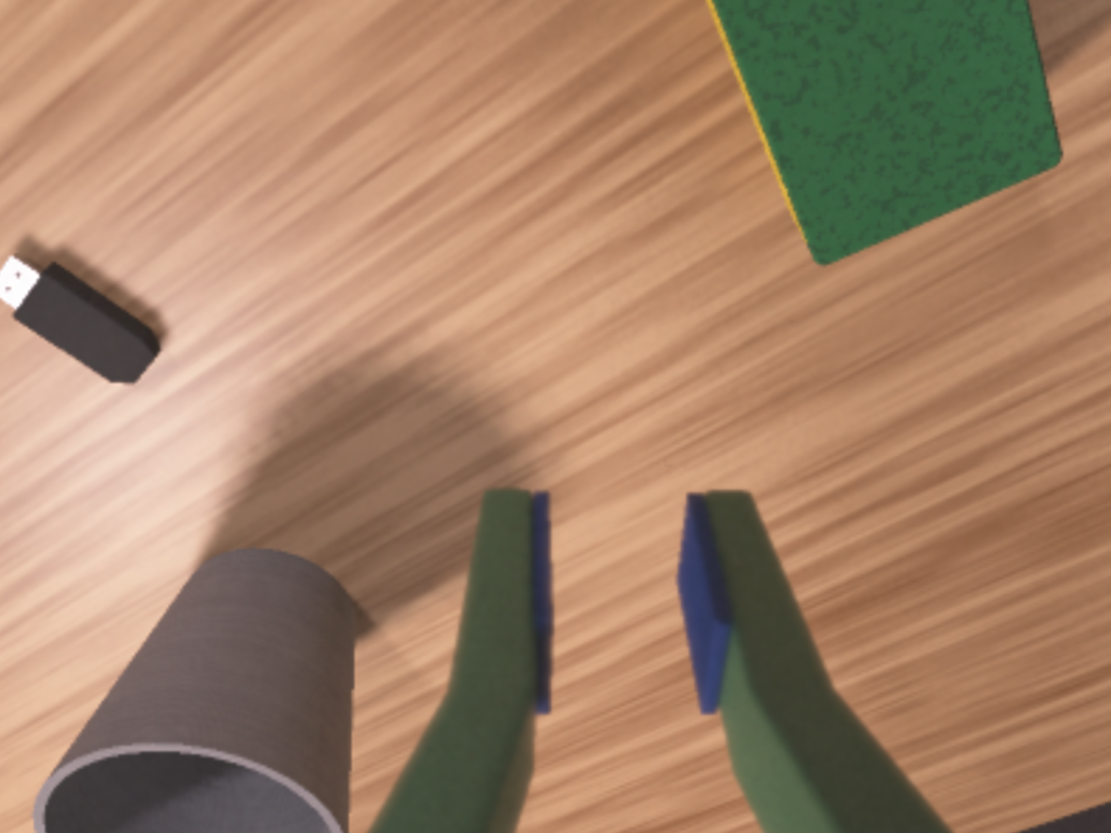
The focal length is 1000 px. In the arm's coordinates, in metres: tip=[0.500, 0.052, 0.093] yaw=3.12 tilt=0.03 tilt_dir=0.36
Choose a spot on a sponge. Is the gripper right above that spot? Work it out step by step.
Sponge: at (873, 1)
Going straight down, the gripper lands at: (583, 71)
Gap right in the image ≈ 0.059 m
Gap up in the image ≈ 0.025 m
Image right, in the arm's axes = (cos(yaw), sin(yaw)) = (cos(3.12), sin(3.12)) = (-1.000, 0.022)
Image up, in the arm's axes = (-sin(yaw), cos(yaw)) = (-0.022, -1.000)
Move = gap right × image right + gap up × image up = 0.059 × (-1.000, 0.022) + 0.025 × (-0.022, -1.000) = (-0.060, -0.024) m
Goal = tip + move = (0.500, 0.052) + (-0.060, -0.024) = (0.440, 0.028) m
Length of the move = √((-0.060)² + (-0.024)²) = 0.065 m
Lined up (within 0.02 m)? 0.065 ≥ 0.02, so no
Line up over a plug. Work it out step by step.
Plug: at (77, 319)
Going straight down, the gripper lands at: (583, 71)
Gap right in the image ≈ -0.142 m
Gap up in the image ≈ -0.071 m
Image right, in the arm's axes = (cos(yaw), sin(yaw)) = (cos(3.12), sin(3.12)) = (-1.000, 0.022)
Image up, in the arm's axes = (-sin(yaw), cos(yaw)) = (-0.022, -1.000)
Move = gap right × image right + gap up × image up = -0.142 × (-1.000, 0.022) + (-0.071) × (-0.022, -1.000) = (0.144, 0.068) m
Goal = tip + move = (0.500, 0.052) + (0.144, 0.068) = (0.644, 0.120) m
Length of the move = √(0.144² + 0.068²) = 0.159 m
Lined up before moving (within 0.02 m)? 0.159 ≥ 0.02, so no
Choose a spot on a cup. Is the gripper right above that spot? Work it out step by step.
Cup: at (234, 699)
Going straight down, the gripper lands at: (583, 71)
Gap right in the image ≈ -0.092 m
Gap up in the image ≈ -0.155 m
Image right, in the arm's axes = (cos(yaw), sin(yaw)) = (cos(3.12), sin(3.12)) = (-1.000, 0.022)
Image up, in the arm's axes = (-sin(yaw), cos(yaw)) = (-0.022, -1.000)
Move = gap right × image right + gap up × image up = -0.092 × (-1.000, 0.022) + (-0.155) × (-0.022, -1.000) = (0.095, 0.153) m
Goal = tip + move = (0.500, 0.052) + (0.095, 0.153) = (0.595, 0.205) m
Length of the move = √(0.095² + 0.153²) = 0.180 m
Lined up (within 0.02 m)? 0.180 ≥ 0.02, so no
